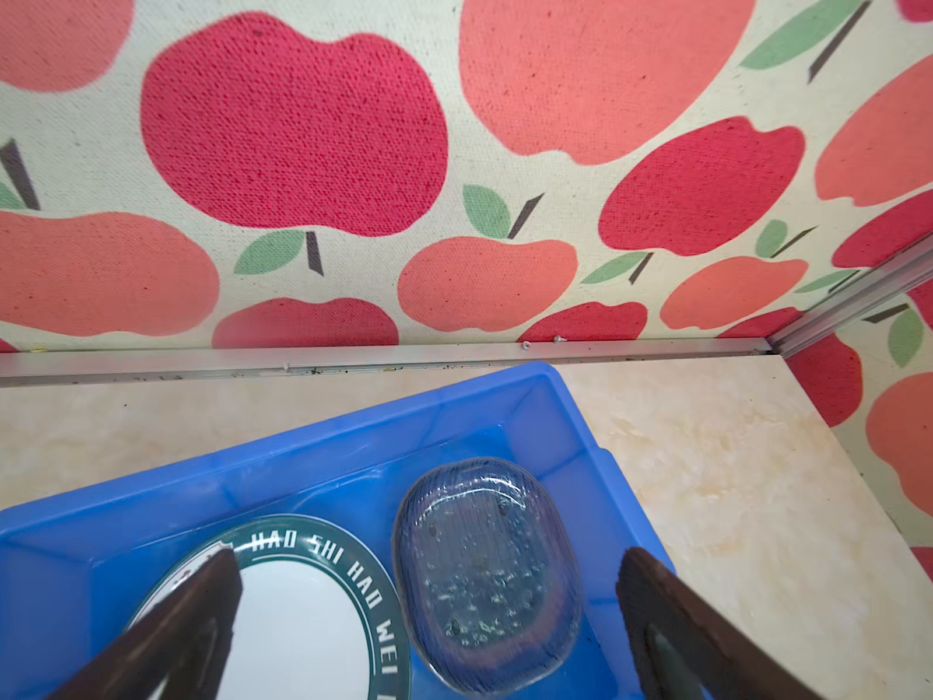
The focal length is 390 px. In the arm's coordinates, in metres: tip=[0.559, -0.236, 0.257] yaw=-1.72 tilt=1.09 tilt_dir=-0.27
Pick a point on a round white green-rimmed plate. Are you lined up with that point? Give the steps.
Round white green-rimmed plate: at (321, 637)
Spot straight below the gripper: (353, 612)
Gap right in the picture ≈ -0.021 m
Gap up in the picture ≈ -0.013 m
Picture right, in the arm's axes = (cos(yaw), sin(yaw)) = (cos(-1.72), sin(-1.72)) = (-0.149, -0.989)
Picture up, in the arm's axes = (-sin(yaw), cos(yaw)) = (0.989, -0.149)
Move = gap right * picture right + gap up * picture up = -0.021 * (-0.149, -0.989) + (-0.013) * (0.989, -0.149) = (-0.010, 0.023) m
Target = tip + move = (0.559, -0.236) + (-0.010, 0.023) = (0.549, -0.213) m
Length of the move = sqrt((-0.010)^2 + 0.023^2) = 0.025 m
Lined up (within 0.02 m)? 0.025 >= 0.02, so no
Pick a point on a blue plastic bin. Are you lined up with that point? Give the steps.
Blue plastic bin: at (60, 564)
Spot straight below the gripper: (353, 612)
Gap right in the picture ≈ -0.175 m
Gap up in the picture ≈ 0.021 m
Picture right, in the arm's axes = (cos(yaw), sin(yaw)) = (cos(-1.72), sin(-1.72)) = (-0.149, -0.989)
Picture up, in the arm's axes = (-sin(yaw), cos(yaw)) = (0.989, -0.149)
Move = gap right * picture right + gap up * picture up = -0.175 * (-0.149, -0.989) + 0.021 * (0.989, -0.149) = (0.047, 0.170) m
Target = tip + move = (0.559, -0.236) + (0.047, 0.170) = (0.606, -0.066) m
Length of the move = sqrt(0.047^2 + 0.170^2) = 0.176 m
Lined up (within 0.02 m)? 0.176 >= 0.02, so no
